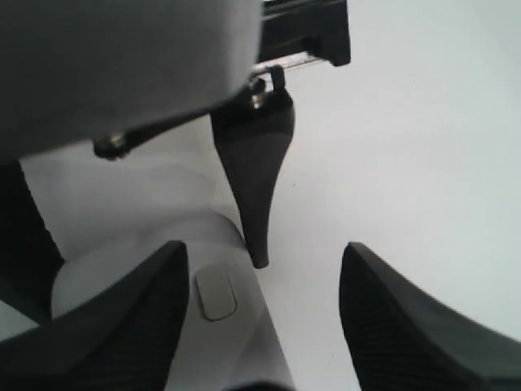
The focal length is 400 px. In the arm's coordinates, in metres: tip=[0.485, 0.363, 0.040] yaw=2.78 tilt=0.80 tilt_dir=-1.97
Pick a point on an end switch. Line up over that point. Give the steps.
End switch: at (216, 294)
Spot straight below the gripper: (259, 304)
Offset right in the picture ≈ -0.015 m
Offset up in the picture ≈ 0.003 m
Picture right, in the arm's axes = (cos(yaw), sin(yaw)) = (cos(2.78), sin(2.78)) = (-0.935, 0.354)
Picture up, in the arm's axes = (-sin(yaw), cos(yaw)) = (-0.354, -0.935)
Move = offset right · picture right + offset up · picture up = -0.015 · (-0.935, 0.354) + 0.003 · (-0.354, -0.935) = (0.013, -0.008) m
New position = tip + move = (0.485, 0.363) + (0.013, -0.008) = (0.498, 0.355) m
Length of the move = √(0.013² + (-0.008)²) = 0.015 m
Already lined up (within 0.02 m)? 0.015 < 0.02, so yes
